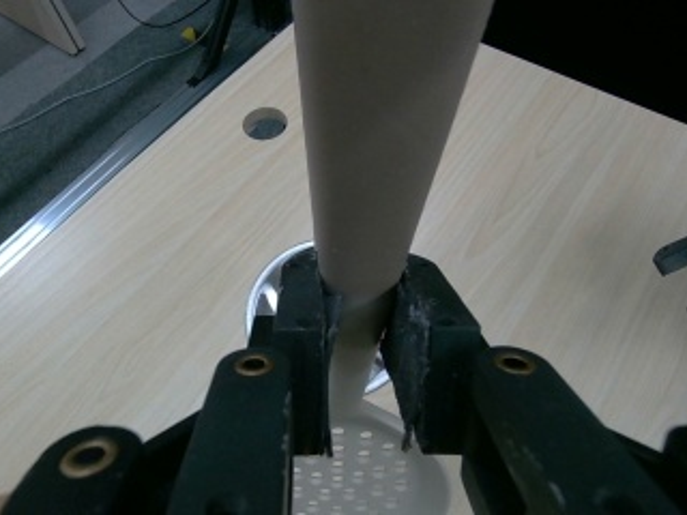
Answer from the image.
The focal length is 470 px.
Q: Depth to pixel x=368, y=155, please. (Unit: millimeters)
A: around 62 mm
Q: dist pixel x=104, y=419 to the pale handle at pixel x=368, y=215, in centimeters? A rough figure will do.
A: around 37 cm
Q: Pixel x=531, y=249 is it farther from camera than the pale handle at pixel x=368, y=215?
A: yes
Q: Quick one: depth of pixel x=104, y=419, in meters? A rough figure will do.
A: around 0.36 m
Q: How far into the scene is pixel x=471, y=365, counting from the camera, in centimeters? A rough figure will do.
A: around 8 cm
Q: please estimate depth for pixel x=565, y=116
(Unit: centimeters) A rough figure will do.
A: around 52 cm
